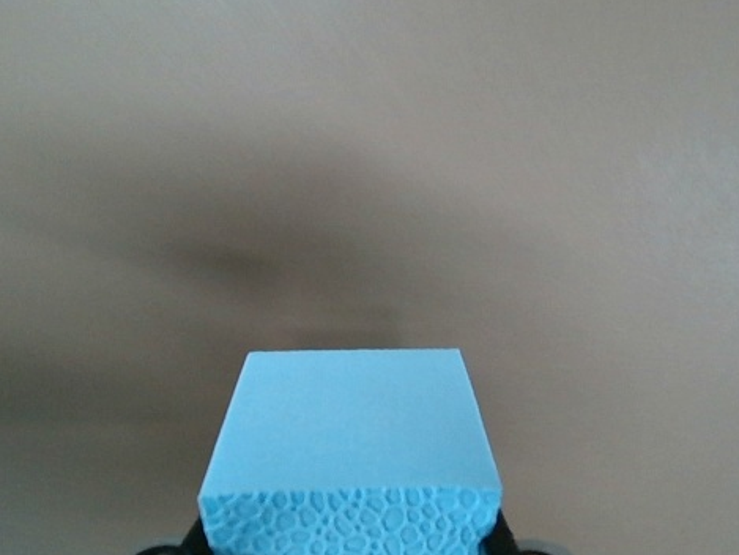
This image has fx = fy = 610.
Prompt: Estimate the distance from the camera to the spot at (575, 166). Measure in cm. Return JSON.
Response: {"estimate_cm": 23}

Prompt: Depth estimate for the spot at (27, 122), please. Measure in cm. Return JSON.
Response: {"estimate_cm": 20}

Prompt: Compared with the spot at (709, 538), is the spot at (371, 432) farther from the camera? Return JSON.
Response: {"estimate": false}

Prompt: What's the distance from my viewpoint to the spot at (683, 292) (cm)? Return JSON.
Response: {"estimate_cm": 26}

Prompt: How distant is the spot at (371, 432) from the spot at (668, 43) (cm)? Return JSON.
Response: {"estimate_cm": 19}

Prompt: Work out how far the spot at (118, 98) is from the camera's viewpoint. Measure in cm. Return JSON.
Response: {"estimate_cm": 20}

